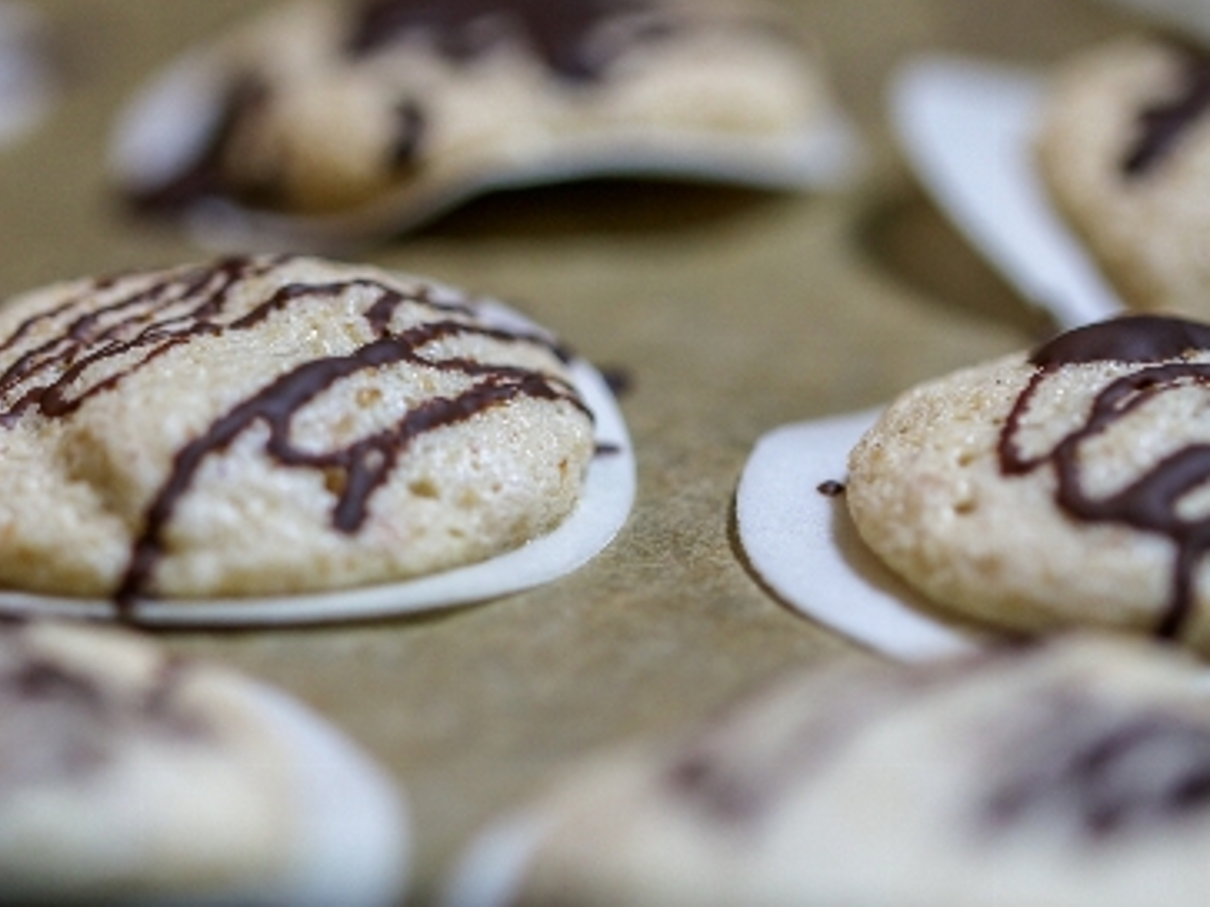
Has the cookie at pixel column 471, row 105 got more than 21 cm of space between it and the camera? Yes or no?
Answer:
yes
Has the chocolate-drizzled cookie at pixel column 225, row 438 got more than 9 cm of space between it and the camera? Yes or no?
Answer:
yes
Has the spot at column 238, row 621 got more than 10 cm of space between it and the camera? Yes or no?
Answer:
yes
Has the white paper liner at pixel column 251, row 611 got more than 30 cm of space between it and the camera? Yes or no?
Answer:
no
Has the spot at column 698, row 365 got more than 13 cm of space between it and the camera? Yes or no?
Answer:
yes
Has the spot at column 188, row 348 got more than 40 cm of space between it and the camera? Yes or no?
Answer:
no
